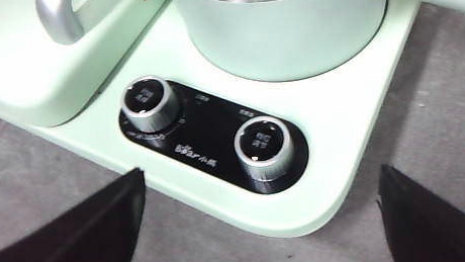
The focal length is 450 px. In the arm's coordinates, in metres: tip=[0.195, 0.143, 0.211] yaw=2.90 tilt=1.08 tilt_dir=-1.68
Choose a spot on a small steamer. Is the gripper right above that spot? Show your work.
Small steamer: at (277, 28)
Going straight down, the gripper lands: below the image
Error right in the image ~ -0.009 m
Error up in the image ~ 0.133 m
Image right, in the arm's axes = (cos(yaw), sin(yaw)) = (cos(2.90), sin(2.90)) = (-0.971, 0.239)
Image up, in the arm's axes = (-sin(yaw), cos(yaw)) = (-0.239, -0.971)
Move = error right * image right + error up * image up = -0.009 * (-0.971, 0.239) + 0.133 * (-0.239, -0.971) = (-0.023, -0.131) m
Goal = tip + move = (0.195, 0.143) + (-0.023, -0.131) = (0.172, 0.012) m
Distance to move = sqrt((-0.023)**2 + (-0.131)**2) = 0.133 m
Lined up (within 0.02 m)? 0.133 >= 0.02, so no
